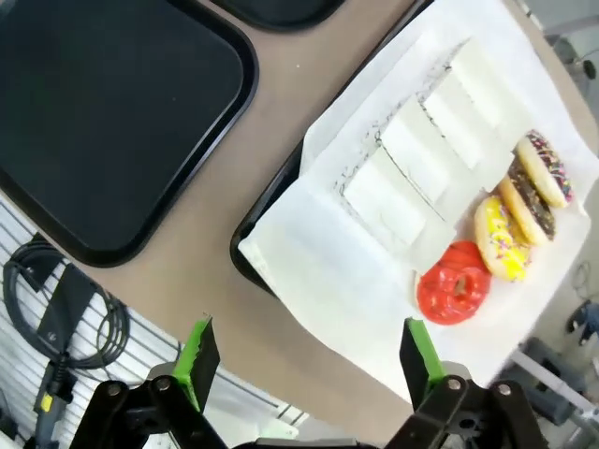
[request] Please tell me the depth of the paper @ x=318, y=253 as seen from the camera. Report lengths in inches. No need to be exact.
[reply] Maybe 10 inches.
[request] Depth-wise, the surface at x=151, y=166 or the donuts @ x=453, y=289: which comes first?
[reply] Looks like the surface at x=151, y=166.
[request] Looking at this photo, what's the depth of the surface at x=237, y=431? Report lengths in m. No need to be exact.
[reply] The surface at x=237, y=431 sits about 0.53 metres away.
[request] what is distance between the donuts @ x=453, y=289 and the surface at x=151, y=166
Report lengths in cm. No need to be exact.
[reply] About 27 centimetres.
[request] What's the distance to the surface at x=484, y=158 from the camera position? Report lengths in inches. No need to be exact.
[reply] About 10 inches.
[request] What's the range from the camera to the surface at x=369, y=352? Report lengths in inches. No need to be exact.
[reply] It's 11 inches away.
